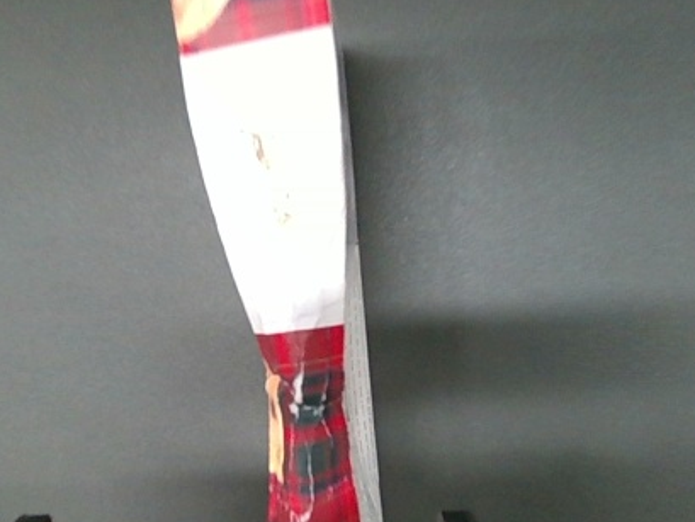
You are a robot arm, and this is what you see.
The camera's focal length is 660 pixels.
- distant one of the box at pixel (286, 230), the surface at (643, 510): The surface at (643, 510)
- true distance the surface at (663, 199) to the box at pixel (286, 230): 15 centimeters
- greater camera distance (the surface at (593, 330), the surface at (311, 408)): The surface at (593, 330)
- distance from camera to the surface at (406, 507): 26 centimeters
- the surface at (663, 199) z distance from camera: 24 centimeters
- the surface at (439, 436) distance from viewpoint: 25 centimeters
